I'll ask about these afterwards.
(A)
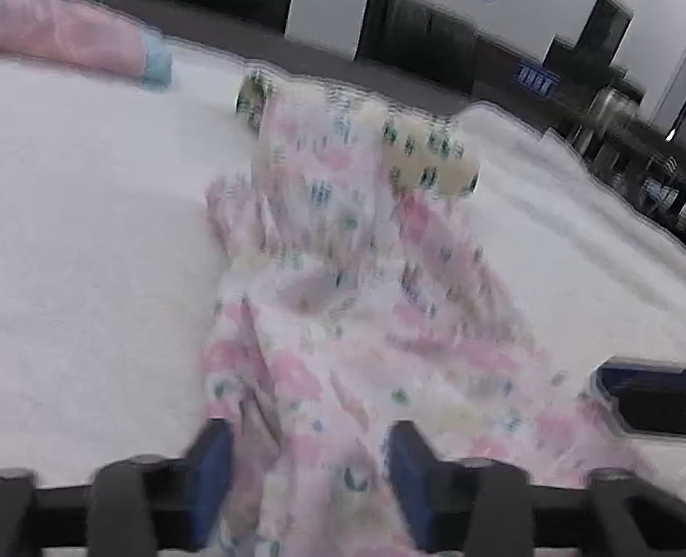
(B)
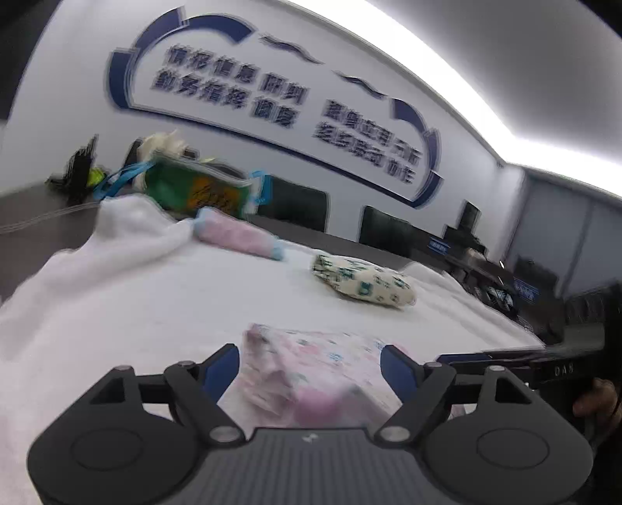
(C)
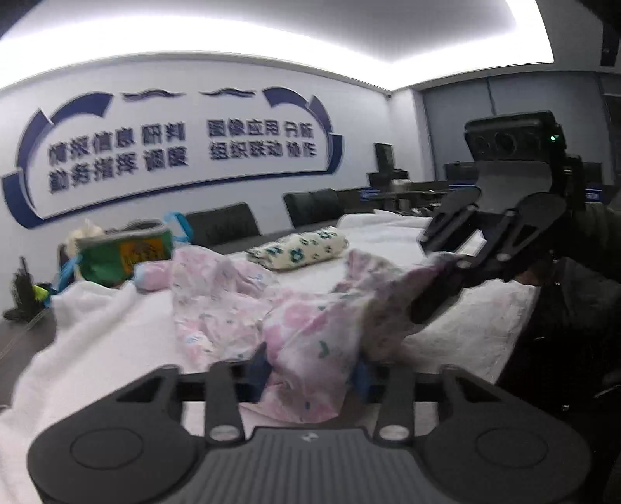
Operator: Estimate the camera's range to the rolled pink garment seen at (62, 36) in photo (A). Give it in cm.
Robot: 44.8 cm
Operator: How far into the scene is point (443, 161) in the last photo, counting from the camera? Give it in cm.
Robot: 396.5 cm
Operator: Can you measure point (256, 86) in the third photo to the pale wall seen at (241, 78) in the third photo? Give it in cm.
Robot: 21.0 cm
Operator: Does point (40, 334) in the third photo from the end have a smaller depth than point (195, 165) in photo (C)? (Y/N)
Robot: Y
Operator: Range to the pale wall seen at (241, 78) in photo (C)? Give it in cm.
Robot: 260.1 cm
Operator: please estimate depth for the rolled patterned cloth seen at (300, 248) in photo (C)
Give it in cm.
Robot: 53.8 cm
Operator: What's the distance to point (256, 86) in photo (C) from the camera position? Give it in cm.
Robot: 273.4 cm
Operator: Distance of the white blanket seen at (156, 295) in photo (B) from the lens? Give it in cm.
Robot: 28.8 cm
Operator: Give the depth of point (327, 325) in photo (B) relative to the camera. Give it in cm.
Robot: 37.7 cm
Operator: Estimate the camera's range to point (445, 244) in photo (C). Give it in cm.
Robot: 20.3 cm
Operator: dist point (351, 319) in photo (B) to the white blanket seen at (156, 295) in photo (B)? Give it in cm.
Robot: 27.1 cm
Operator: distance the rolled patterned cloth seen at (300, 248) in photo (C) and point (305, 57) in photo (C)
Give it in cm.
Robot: 361.7 cm
